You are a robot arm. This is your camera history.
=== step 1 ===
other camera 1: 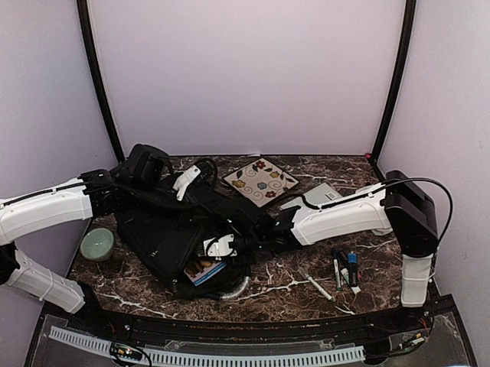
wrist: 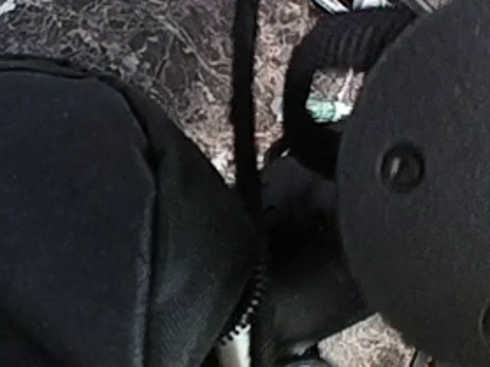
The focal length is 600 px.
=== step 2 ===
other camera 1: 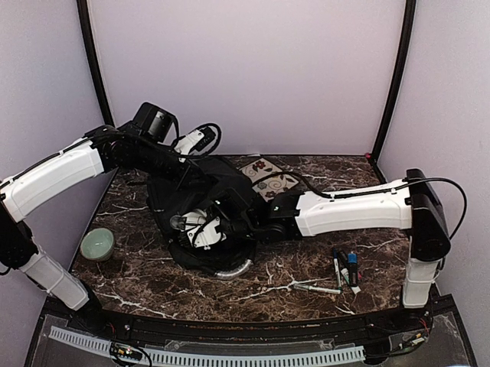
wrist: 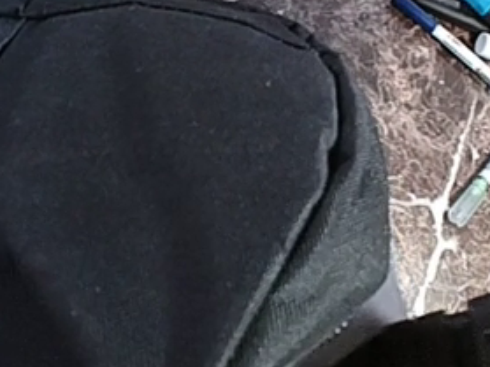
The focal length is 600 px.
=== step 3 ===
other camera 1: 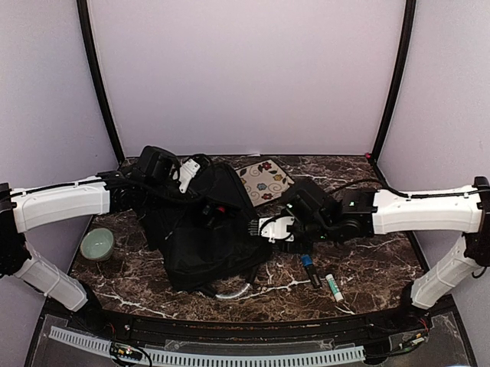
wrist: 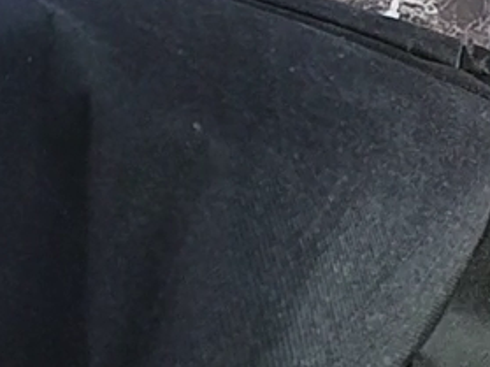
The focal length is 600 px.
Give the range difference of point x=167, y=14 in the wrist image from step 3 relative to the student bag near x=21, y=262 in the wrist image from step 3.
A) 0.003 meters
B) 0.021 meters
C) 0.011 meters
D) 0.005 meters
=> B)
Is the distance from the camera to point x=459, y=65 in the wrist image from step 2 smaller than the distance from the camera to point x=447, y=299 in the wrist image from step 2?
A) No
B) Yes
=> A)
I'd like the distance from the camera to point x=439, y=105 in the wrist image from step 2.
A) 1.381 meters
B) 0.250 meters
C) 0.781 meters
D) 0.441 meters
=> D)
